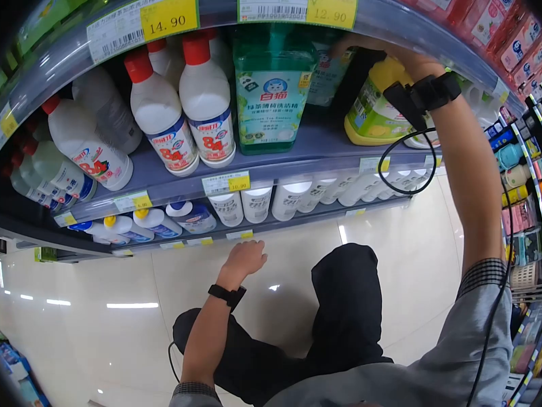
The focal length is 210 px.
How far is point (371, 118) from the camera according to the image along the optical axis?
0.991 feet

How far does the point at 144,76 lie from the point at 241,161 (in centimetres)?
22.3

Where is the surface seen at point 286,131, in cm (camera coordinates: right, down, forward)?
(2.2, -11.1, 30.5)

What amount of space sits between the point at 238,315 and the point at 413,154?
2.521ft

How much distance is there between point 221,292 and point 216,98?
347 mm

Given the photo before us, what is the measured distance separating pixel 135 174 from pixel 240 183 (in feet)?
0.699

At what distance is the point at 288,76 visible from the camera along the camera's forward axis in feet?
0.675

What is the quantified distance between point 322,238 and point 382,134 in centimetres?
56.0

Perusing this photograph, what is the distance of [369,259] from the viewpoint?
46.4cm

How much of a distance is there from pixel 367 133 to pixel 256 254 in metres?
0.353

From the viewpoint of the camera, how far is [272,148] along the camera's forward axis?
0.358 m

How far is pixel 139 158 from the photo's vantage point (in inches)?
13.43

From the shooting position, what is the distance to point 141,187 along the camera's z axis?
0.338m

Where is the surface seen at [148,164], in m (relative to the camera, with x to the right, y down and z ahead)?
(-0.232, -0.074, 0.342)

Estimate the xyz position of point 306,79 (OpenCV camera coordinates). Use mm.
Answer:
(39, -146, 211)

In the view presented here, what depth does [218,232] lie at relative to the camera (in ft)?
2.014

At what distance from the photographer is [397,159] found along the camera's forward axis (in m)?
0.438

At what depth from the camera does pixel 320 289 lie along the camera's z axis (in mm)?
466
